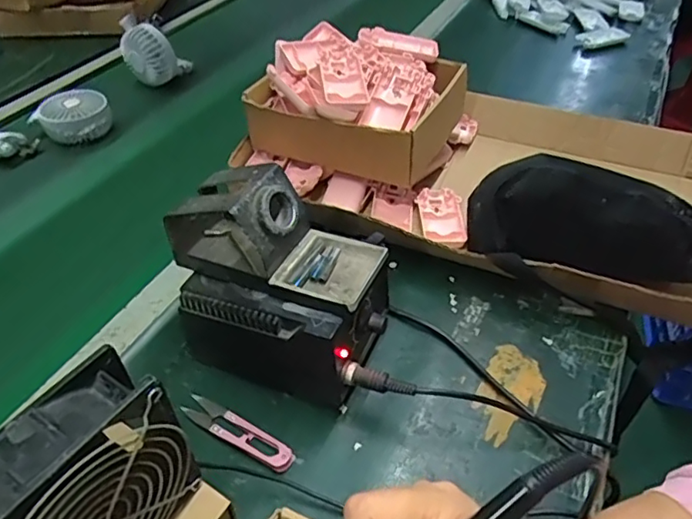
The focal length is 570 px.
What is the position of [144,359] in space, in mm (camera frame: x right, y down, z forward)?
(-175, 87, 491)

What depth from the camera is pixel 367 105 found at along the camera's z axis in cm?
61.5

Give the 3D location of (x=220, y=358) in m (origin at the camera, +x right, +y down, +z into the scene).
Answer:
(-0.107, 0.084, 0.482)

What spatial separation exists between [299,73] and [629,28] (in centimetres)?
76.7

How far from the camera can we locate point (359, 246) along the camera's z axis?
45.3 centimetres

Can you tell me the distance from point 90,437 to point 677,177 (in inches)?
28.23

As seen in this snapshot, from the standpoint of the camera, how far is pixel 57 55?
3.132 ft

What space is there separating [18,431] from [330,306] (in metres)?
0.21

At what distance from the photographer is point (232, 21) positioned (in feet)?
4.92

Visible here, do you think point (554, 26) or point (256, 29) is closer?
point (554, 26)

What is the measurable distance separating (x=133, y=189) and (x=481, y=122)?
1.659 ft

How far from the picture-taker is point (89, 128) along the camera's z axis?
2.558 feet

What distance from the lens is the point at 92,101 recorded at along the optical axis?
781mm

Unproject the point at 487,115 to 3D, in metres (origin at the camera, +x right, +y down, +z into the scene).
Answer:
(0.191, -0.194, 0.763)

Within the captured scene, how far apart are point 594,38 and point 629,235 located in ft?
2.26

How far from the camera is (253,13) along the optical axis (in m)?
1.50

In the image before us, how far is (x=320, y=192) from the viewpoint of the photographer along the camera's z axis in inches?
27.06

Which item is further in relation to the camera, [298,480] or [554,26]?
[554,26]

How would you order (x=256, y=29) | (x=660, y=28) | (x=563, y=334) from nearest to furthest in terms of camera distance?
(x=563, y=334) < (x=660, y=28) < (x=256, y=29)

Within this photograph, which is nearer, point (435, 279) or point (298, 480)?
point (298, 480)

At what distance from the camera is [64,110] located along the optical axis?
76.7 cm

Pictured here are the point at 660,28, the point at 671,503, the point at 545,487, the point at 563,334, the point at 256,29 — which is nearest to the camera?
the point at 545,487

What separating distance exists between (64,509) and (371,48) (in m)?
0.57
